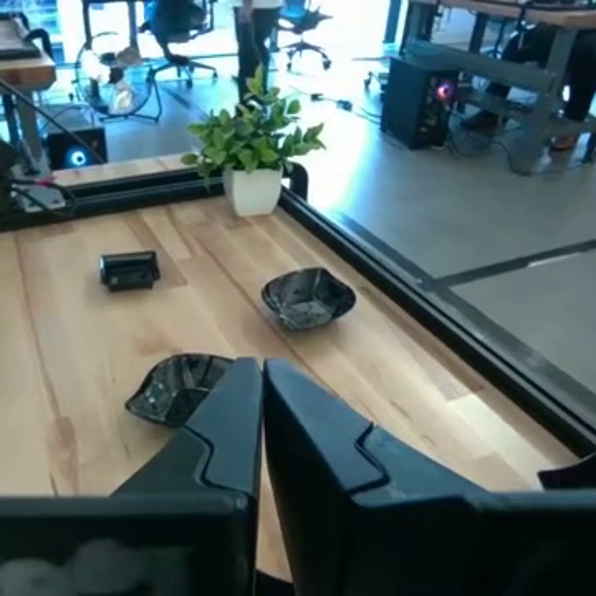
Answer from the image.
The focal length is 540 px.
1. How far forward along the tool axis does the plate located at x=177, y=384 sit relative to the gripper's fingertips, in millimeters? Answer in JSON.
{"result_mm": 280}
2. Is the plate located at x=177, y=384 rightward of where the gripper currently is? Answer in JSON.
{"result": false}
